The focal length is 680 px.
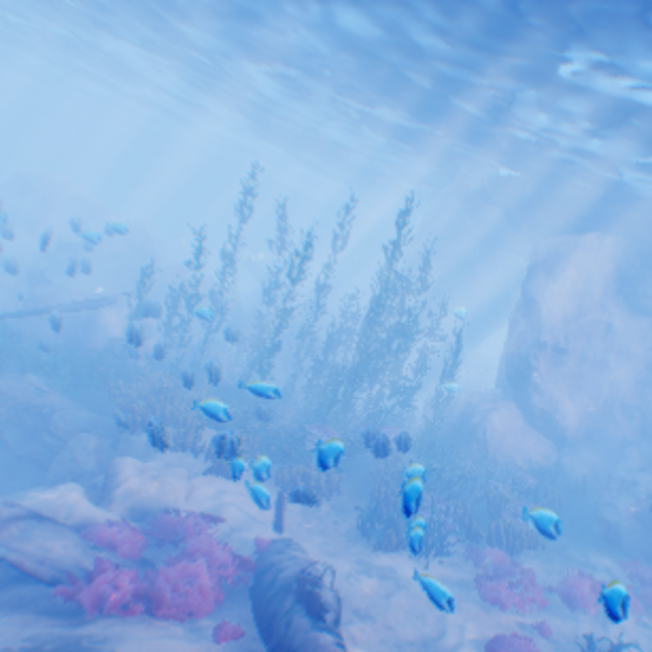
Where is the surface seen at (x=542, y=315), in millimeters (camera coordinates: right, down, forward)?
(8042, -347, 24181)

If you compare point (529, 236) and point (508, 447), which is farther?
point (529, 236)

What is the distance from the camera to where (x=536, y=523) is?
31.5ft

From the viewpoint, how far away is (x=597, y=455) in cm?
2398

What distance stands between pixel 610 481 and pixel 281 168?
176ft

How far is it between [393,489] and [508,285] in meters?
26.5

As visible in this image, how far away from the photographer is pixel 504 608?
47.0ft

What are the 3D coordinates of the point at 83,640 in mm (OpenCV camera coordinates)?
(-3047, 4134, 9138)

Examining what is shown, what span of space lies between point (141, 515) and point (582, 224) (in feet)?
70.6

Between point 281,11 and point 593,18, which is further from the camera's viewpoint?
point 281,11

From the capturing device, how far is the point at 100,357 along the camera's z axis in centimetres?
2260

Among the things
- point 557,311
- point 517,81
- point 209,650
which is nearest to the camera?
point 209,650

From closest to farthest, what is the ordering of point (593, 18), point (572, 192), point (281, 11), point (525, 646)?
point (525, 646) → point (593, 18) → point (281, 11) → point (572, 192)

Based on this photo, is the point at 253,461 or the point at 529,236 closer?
the point at 253,461

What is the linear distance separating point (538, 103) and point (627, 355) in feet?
34.3

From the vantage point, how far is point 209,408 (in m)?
10.3

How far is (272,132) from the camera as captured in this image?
158 ft

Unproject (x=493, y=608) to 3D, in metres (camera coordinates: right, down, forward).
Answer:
(3.79, 6.41, 14.24)

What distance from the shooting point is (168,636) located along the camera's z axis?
9843 millimetres

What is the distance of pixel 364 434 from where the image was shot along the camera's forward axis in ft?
49.1

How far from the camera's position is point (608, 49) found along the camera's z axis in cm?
1561

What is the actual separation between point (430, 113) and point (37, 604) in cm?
2232

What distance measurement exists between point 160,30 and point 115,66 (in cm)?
1535
